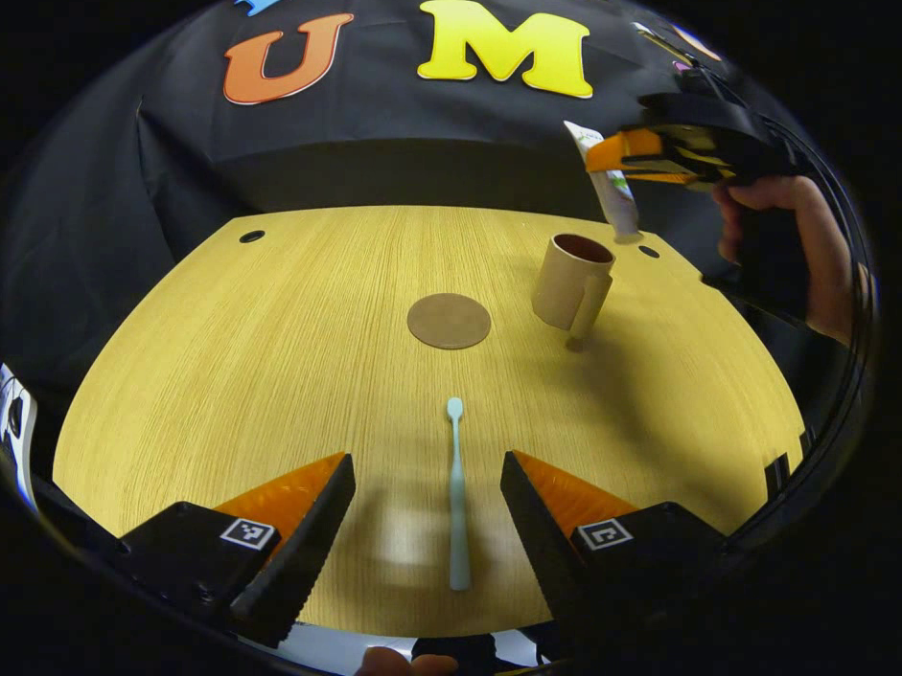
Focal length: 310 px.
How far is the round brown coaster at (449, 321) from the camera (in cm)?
33.2
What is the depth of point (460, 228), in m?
0.521
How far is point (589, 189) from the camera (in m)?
0.573
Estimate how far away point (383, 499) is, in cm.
19.0
